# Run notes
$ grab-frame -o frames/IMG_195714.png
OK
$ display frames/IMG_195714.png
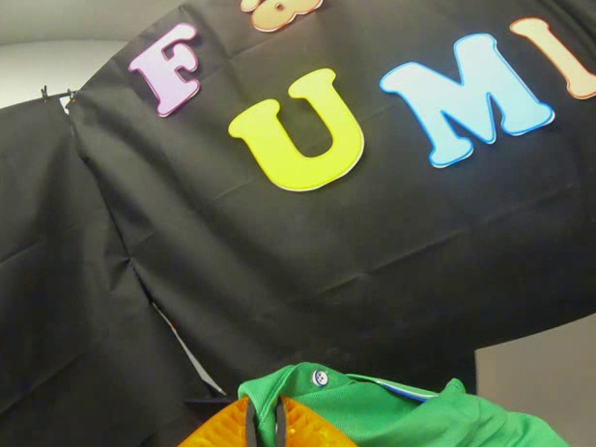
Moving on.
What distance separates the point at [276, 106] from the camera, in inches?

31.3

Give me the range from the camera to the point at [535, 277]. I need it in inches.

25.4

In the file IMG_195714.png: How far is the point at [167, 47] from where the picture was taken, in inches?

32.2

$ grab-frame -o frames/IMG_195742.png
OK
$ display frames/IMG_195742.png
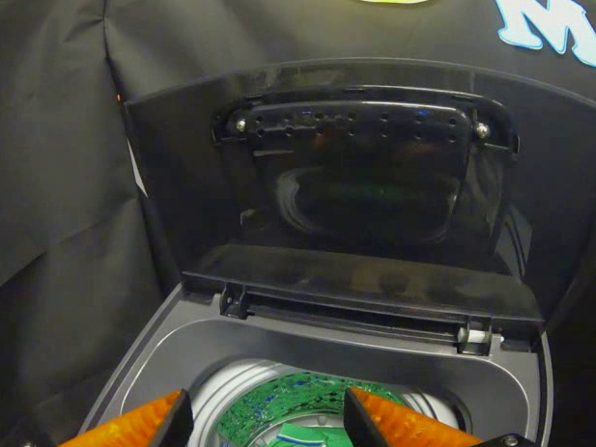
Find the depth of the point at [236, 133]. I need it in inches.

8.2

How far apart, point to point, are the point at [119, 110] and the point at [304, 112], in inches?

22.4

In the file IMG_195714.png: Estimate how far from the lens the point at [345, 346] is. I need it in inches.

31.8

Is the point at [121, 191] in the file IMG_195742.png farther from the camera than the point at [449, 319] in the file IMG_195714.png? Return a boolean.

False

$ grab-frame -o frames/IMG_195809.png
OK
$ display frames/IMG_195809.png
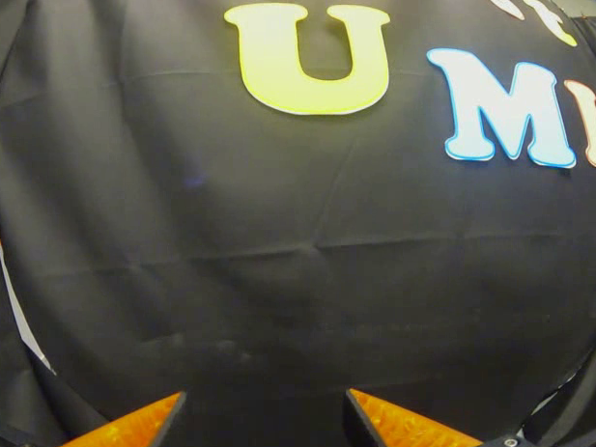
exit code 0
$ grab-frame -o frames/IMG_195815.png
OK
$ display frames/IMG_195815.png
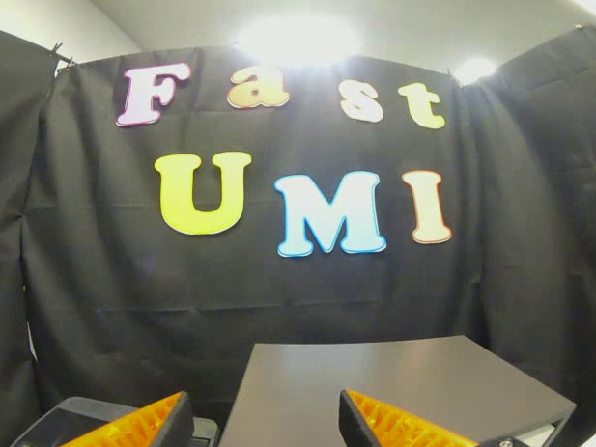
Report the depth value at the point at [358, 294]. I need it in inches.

39.5

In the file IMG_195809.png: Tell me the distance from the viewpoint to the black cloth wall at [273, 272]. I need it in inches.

22.0

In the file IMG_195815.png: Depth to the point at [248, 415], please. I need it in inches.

8.8

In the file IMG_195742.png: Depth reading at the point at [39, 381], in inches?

16.3

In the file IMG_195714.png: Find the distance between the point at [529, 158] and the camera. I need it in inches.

23.4

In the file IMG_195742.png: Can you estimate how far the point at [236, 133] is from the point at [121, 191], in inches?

20.1

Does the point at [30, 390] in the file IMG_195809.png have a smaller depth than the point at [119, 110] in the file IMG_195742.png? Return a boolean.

True

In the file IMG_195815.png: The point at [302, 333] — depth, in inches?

38.1

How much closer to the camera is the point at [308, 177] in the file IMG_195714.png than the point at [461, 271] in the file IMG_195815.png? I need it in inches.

8.4

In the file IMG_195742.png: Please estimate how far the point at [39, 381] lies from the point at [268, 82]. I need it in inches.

29.2

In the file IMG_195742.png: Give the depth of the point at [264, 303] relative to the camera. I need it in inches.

10.7

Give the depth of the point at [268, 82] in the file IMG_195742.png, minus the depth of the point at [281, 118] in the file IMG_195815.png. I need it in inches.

-36.5

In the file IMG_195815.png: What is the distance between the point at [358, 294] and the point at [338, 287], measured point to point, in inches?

3.0

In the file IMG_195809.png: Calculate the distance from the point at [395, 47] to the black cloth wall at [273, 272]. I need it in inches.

23.1

